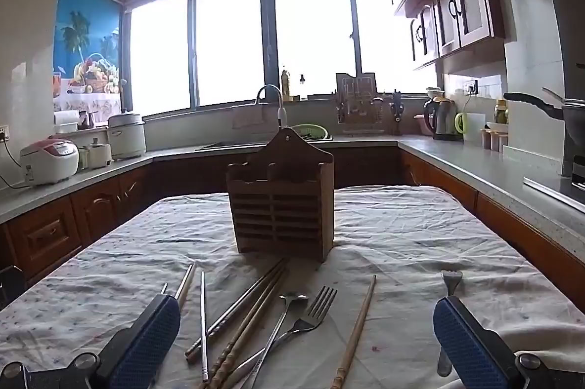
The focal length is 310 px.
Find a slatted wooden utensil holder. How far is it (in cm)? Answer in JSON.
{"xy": [283, 191], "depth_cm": 41.7}
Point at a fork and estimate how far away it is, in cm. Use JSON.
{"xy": [316, 309], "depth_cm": 31.7}
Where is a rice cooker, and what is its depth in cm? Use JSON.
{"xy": [126, 129], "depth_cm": 167.4}
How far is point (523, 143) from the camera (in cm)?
83.6
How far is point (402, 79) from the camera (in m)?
2.107
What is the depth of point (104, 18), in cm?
176.1
